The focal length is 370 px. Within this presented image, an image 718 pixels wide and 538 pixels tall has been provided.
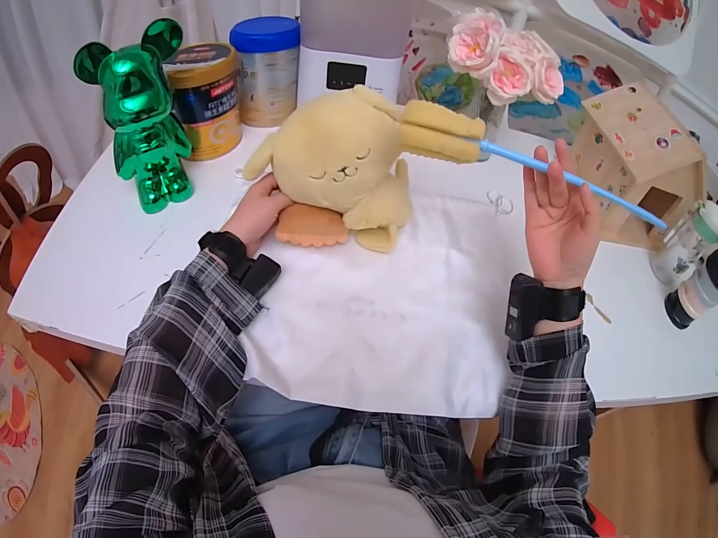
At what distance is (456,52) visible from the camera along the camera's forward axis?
1.470 ft

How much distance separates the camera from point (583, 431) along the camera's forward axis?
32.2 cm

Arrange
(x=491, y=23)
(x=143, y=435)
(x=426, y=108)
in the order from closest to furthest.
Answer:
1. (x=143, y=435)
2. (x=426, y=108)
3. (x=491, y=23)

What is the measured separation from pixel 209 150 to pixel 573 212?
1.773ft

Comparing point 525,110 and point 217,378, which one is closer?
point 217,378

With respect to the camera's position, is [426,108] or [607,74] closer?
[426,108]

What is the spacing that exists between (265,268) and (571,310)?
1.135 feet

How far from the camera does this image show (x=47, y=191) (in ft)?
3.016

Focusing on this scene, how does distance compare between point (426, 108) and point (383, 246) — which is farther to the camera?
point (383, 246)

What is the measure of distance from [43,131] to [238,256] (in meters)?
1.535

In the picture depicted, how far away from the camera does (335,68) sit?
518 millimetres

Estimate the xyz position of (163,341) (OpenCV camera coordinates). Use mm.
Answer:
(-192, 70, 321)

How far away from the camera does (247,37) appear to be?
48.9 cm

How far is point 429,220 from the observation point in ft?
1.747

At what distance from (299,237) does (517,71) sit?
0.397m

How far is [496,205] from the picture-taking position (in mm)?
569

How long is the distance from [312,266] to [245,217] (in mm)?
107

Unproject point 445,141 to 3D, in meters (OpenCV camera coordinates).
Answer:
(0.080, -0.117, 0.318)

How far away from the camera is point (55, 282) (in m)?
0.397

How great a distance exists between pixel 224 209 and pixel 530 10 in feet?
2.511

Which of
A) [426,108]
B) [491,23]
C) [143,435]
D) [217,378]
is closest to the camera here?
[143,435]

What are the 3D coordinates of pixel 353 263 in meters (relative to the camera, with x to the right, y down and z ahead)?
(-0.007, -0.008, 0.481)

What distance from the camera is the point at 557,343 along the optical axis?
1.118 ft
